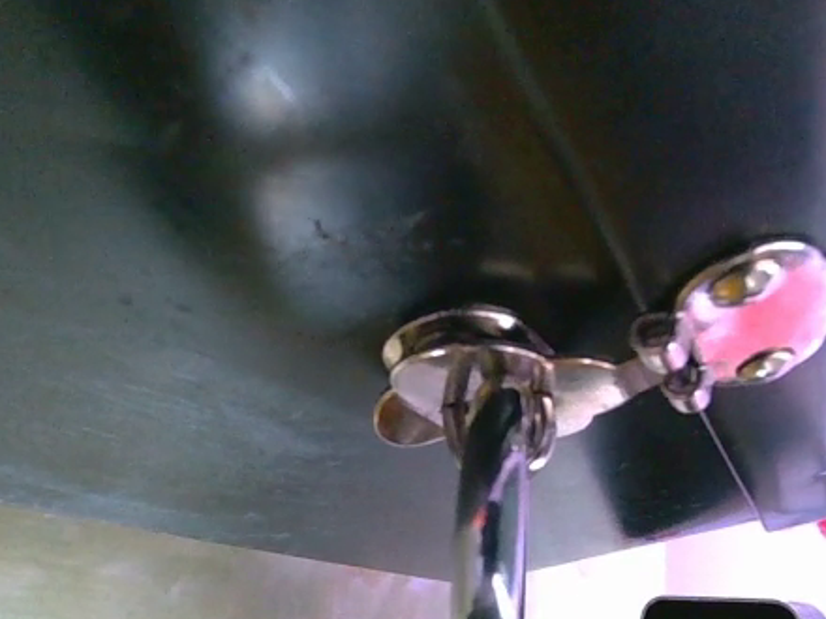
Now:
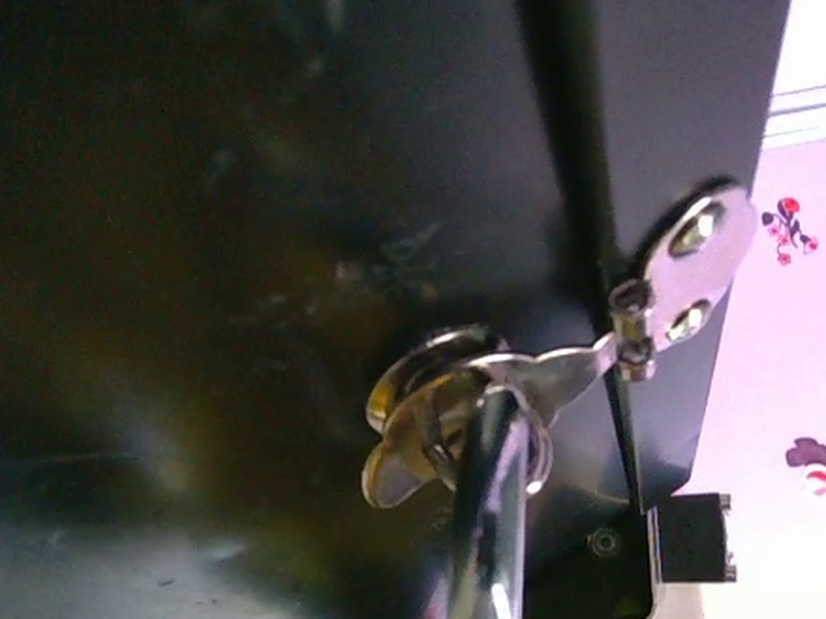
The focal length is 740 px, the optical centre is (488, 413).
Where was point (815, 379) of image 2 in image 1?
out of view
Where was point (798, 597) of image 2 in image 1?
out of view
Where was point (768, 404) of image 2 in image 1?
out of view
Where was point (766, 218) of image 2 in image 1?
out of view
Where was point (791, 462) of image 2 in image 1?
out of view
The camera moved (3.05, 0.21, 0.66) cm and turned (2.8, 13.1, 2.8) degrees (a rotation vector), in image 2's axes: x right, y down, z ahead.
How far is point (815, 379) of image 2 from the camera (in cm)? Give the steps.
Same point in image 1: out of view, so can't triangulate
Depth ≈ 65.6 cm
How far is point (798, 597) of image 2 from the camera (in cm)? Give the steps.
Same point in image 1: out of view, so can't triangulate
Depth ≈ 60.6 cm
